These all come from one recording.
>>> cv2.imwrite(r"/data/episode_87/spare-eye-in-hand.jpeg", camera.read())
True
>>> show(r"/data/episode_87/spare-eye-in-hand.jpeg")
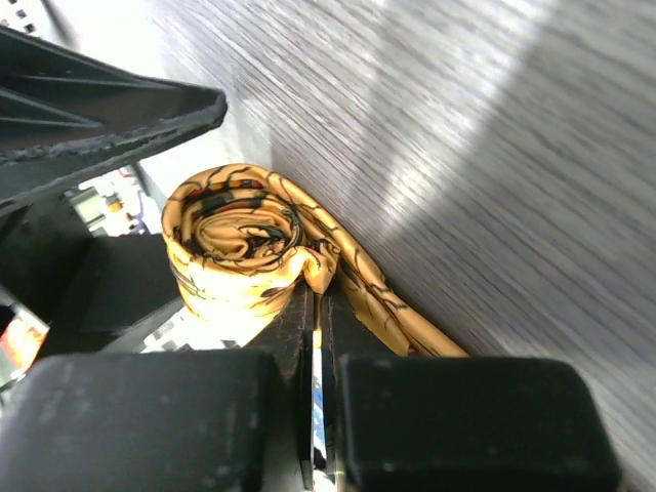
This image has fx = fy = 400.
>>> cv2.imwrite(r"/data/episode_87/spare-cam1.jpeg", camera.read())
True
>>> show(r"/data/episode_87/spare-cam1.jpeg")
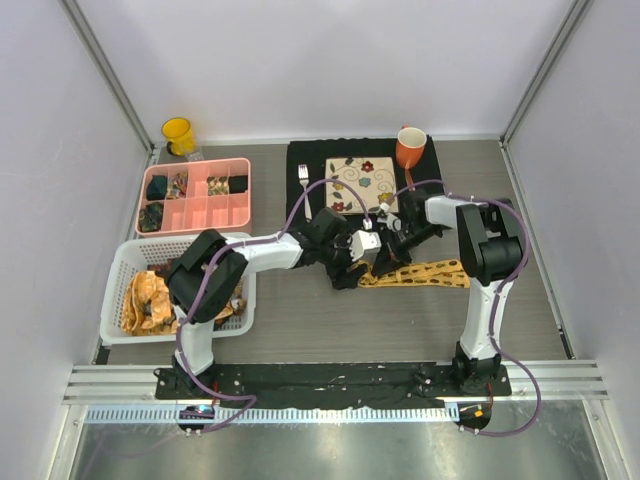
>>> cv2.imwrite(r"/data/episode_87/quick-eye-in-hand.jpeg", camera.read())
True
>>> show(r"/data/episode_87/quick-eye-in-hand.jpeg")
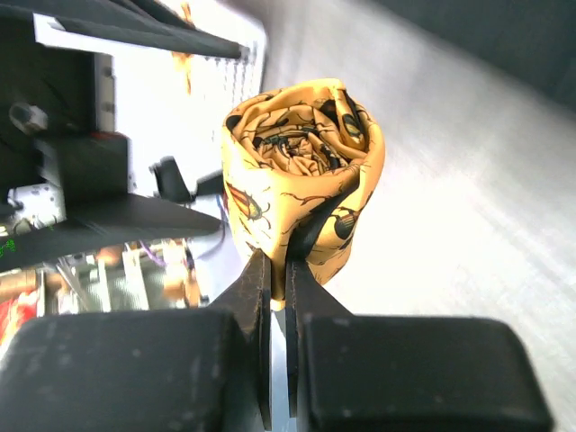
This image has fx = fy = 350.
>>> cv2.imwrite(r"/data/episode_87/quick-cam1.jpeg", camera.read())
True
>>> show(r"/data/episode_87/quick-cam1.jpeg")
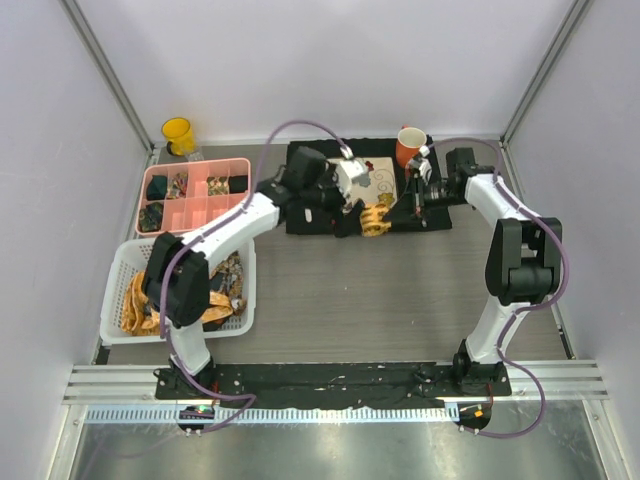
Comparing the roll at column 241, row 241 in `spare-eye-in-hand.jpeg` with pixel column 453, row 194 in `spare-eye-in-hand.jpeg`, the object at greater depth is the roll at column 241, row 241 in `spare-eye-in-hand.jpeg`.
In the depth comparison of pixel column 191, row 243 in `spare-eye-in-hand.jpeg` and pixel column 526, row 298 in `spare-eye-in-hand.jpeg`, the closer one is pixel column 526, row 298 in `spare-eye-in-hand.jpeg`.
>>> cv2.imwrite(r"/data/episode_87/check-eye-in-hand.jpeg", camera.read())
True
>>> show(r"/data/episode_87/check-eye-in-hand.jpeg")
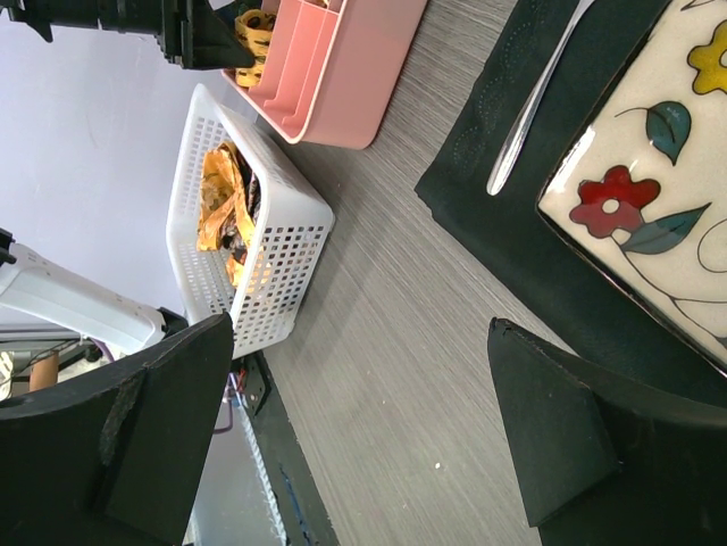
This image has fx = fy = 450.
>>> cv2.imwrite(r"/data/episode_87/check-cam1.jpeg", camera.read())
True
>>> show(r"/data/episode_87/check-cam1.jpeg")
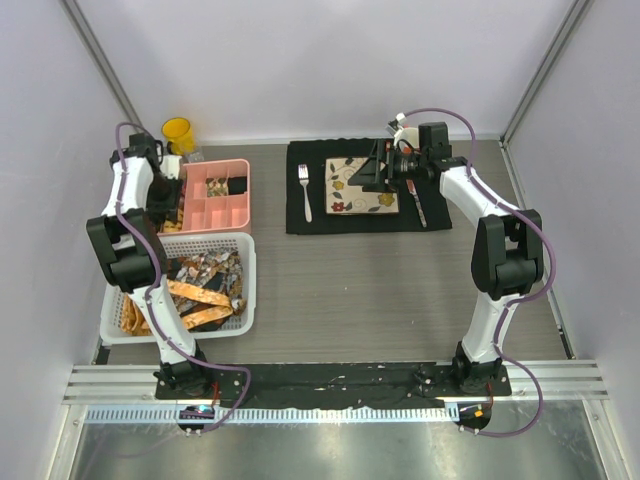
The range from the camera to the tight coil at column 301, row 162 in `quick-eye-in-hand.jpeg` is 126 mm.
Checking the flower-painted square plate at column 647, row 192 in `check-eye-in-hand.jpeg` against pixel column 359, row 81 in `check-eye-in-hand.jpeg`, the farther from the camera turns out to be pixel column 359, row 81 in `check-eye-in-hand.jpeg`.
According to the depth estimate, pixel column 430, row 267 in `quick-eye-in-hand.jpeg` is 274 mm from the camera.
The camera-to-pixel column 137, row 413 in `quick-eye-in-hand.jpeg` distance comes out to 29 mm.
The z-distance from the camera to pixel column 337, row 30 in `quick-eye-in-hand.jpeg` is 330 mm.
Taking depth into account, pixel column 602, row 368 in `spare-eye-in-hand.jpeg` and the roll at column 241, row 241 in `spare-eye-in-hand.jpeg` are 102 mm apart.
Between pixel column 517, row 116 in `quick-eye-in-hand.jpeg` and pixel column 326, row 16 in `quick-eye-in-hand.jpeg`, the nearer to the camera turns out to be pixel column 517, row 116 in `quick-eye-in-hand.jpeg`.
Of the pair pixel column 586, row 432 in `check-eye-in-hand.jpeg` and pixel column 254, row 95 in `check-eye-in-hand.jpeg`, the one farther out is pixel column 254, row 95 in `check-eye-in-hand.jpeg`.
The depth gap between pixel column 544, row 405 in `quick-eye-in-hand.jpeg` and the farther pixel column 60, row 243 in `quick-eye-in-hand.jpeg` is 146 mm.
